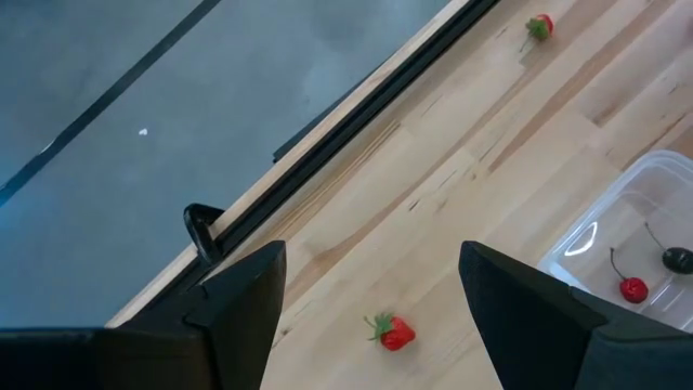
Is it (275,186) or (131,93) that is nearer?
(275,186)

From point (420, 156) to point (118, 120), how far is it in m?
1.62

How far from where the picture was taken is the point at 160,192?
4.704ft

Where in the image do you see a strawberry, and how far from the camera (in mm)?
(394, 332), 345 mm

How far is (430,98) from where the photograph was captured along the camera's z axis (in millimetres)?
411

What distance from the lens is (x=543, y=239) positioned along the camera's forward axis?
1.181 feet

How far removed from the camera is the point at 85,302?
140.7cm

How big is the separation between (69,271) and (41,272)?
0.14 meters

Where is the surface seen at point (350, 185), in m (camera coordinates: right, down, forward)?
(0.001, -0.014, 0.407)

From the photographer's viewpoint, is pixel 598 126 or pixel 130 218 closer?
pixel 598 126

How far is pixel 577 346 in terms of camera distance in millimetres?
61

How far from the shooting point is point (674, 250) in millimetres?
324

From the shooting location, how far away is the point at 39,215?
152.4 centimetres

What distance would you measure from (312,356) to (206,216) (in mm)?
202

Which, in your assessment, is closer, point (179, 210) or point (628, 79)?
point (628, 79)

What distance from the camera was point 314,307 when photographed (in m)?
0.39

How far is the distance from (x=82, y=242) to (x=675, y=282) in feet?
5.99

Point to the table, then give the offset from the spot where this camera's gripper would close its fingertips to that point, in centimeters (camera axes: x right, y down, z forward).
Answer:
(368, 314), offset (1.1, 10.6, 26.6)

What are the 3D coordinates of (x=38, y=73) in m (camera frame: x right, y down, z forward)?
(-1.512, -0.608, 1.687)
